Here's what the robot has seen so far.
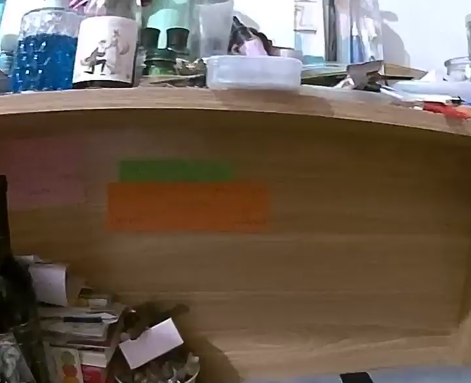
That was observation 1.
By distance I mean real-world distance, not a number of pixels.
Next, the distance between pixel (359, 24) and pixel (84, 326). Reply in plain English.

The straight-line distance between pixel (359, 24) and pixel (84, 326) is 19 inches.

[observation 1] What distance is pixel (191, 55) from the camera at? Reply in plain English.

Pixel (191, 55) has a depth from the camera of 15 inches.

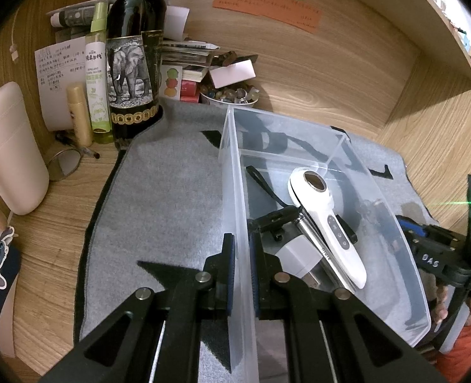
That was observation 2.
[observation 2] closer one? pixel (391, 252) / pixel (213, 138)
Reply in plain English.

Of pixel (391, 252) and pixel (213, 138), the camera is closer to pixel (391, 252).

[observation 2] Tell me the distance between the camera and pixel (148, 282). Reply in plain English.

Pixel (148, 282) sits 5 inches from the camera.

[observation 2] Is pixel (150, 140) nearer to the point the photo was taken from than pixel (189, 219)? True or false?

False

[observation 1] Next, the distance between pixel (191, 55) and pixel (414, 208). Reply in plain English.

The Euclidean distance from pixel (191, 55) to pixel (414, 208) measures 15 inches.

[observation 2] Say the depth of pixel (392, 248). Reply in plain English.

The distance between the camera and pixel (392, 248) comes out to 6 inches.

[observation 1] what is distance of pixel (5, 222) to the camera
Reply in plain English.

Pixel (5, 222) has a depth from the camera of 13 inches.

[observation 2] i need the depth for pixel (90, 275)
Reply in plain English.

The distance from the camera to pixel (90, 275) is 5 inches.

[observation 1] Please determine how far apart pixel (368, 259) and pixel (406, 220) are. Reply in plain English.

Pixel (406, 220) lies at a distance from pixel (368, 259) of about 3 inches.

